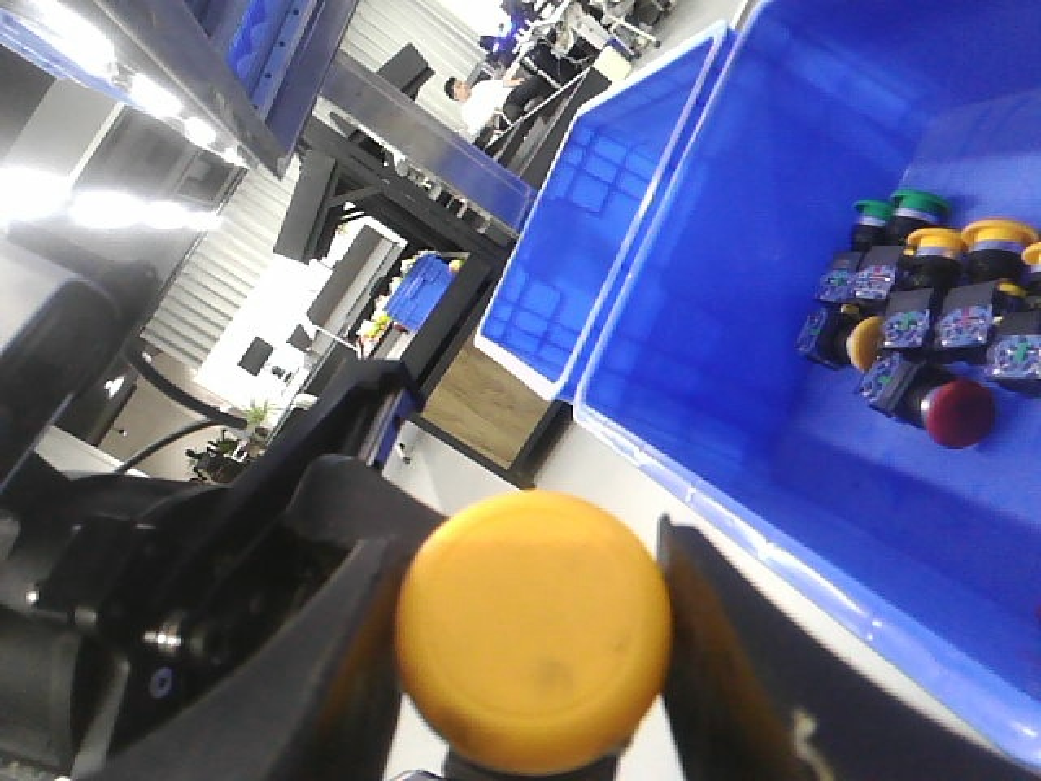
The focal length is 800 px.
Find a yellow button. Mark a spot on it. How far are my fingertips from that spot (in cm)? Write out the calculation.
Where the fingertips would meet: pixel (536, 591), depth ≈ 11.7 cm
Yellow button: pixel (537, 617), depth ≈ 10.5 cm
Ahead = object depth − fingertip depth = 10.5 − 11.7 = -1.2 cm
Right of the fingertips ≈ 0.0 cm
Down from the fingertips ≈ 0.0 cm
Distance = √(ahead² + right² + down²) = √((-1.2)² + 0.0² + 0.0²) = 1.2 cm
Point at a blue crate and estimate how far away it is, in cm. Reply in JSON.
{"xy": [565, 272], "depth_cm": 101.3}
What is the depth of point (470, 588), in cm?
10.7
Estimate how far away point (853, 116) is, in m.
0.58
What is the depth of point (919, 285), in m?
0.50
